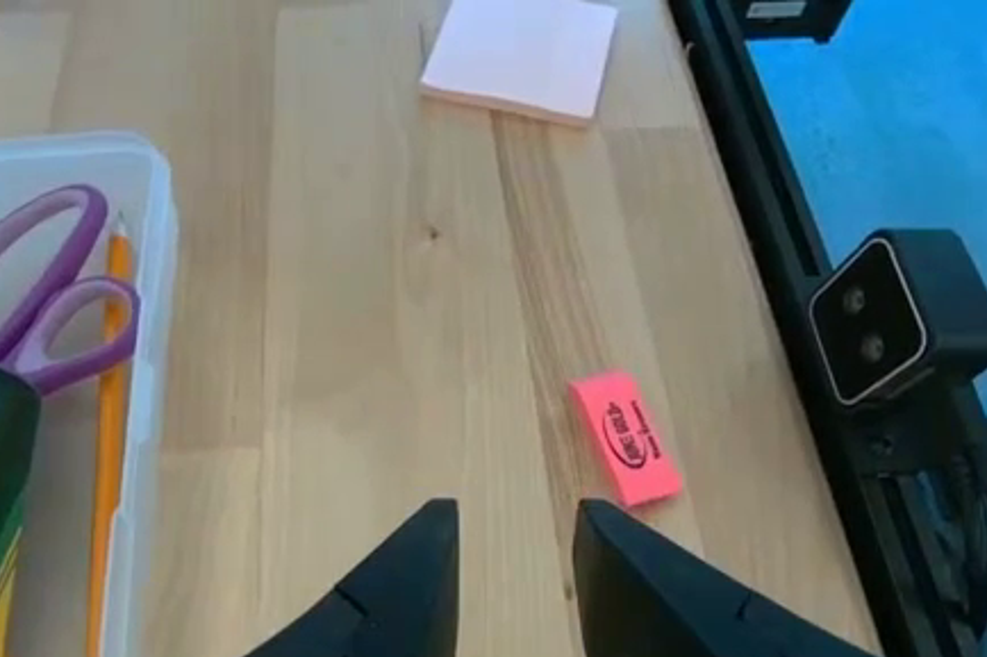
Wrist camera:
- To separate the tiny pink eraser at x=610, y=401 from the purple scissors at x=19, y=344 by inserting the gripper between them, on which side of the tiny pink eraser at x=610, y=401 does it enter in the image, right or left?
= left
- Switching this landscape shot to portrait by rotating it 90 degrees to the right, is the purple scissors at x=19, y=344 above or below the tiny pink eraser at x=610, y=401?
= above
